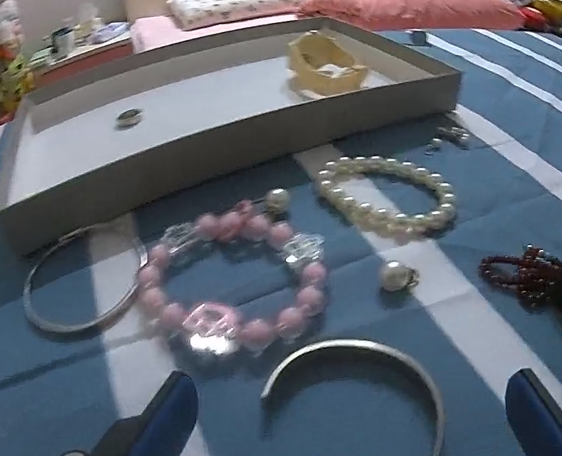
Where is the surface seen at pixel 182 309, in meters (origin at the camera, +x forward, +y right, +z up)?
(0.167, -0.041, -0.033)

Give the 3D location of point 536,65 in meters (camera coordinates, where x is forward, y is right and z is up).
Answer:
(0.415, 0.302, 0.211)

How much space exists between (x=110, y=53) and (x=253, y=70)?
1624 mm

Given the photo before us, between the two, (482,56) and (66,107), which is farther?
(482,56)

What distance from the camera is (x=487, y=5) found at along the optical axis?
1174 millimetres

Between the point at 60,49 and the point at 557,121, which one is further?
the point at 60,49

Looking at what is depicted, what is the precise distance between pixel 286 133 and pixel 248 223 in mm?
74

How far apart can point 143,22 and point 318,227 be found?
201.0 centimetres

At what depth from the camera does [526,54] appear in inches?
17.56

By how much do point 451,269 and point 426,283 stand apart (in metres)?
0.016

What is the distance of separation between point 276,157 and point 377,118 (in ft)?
0.244

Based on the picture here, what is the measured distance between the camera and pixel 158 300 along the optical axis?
16.8 centimetres

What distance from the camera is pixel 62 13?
169.8 cm

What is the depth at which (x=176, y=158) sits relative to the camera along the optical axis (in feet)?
0.725

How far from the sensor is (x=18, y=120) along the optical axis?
0.290 m

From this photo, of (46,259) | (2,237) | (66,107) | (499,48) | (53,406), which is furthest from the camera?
(499,48)

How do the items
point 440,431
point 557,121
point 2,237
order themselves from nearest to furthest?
point 440,431 < point 2,237 < point 557,121

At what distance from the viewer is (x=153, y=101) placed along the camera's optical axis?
34.4 centimetres

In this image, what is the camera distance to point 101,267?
7.75 inches

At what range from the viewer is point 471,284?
17.2 cm

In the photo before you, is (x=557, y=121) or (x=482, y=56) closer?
(x=557, y=121)

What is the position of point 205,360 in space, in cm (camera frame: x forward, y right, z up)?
(15.5, -3.0, -5.1)

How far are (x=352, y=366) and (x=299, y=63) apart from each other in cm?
25.5
